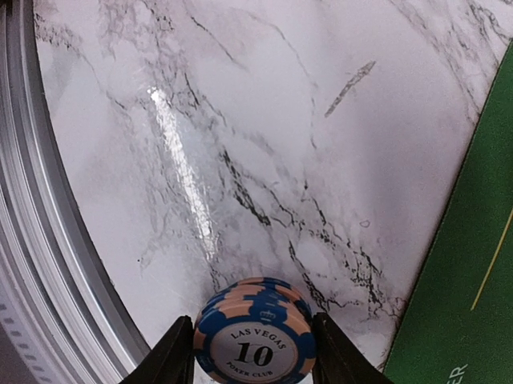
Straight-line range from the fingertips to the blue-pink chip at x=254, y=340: 1.6 cm.
